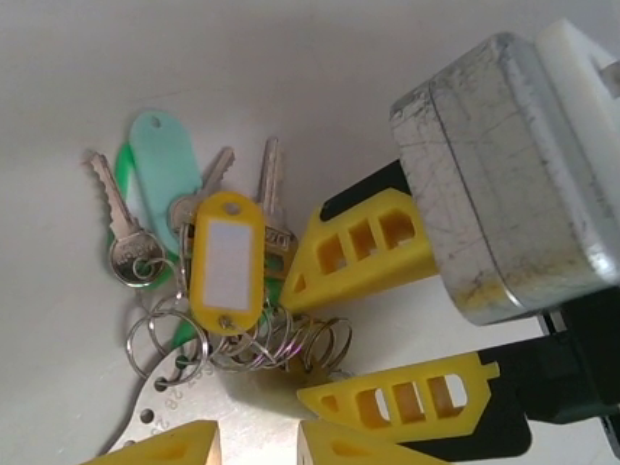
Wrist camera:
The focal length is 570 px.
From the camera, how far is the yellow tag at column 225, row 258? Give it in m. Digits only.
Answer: 0.171
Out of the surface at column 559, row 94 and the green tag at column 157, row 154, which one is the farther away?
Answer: green tag at column 157, row 154
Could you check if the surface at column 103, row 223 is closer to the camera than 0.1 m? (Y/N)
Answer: N
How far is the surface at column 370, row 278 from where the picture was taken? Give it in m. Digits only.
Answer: 0.164
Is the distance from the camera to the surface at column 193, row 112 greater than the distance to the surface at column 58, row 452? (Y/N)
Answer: Y
